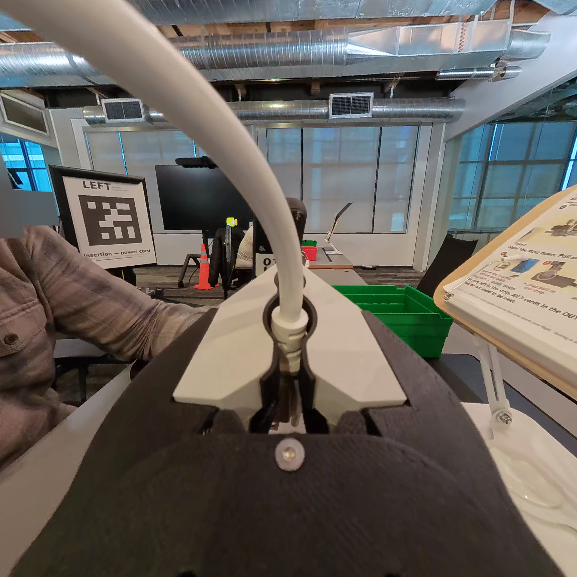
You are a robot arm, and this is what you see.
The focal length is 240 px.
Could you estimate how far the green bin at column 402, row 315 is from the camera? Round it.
It's about 46 centimetres away.
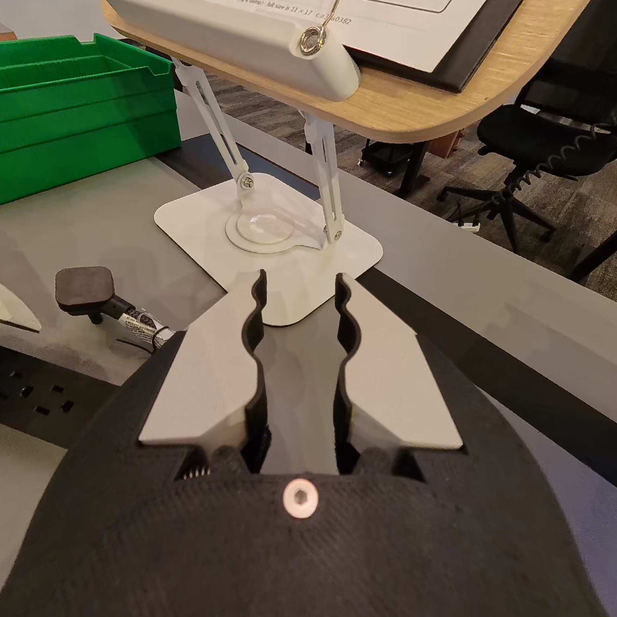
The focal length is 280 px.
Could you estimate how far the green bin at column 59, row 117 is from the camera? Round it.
It's about 30 centimetres away.
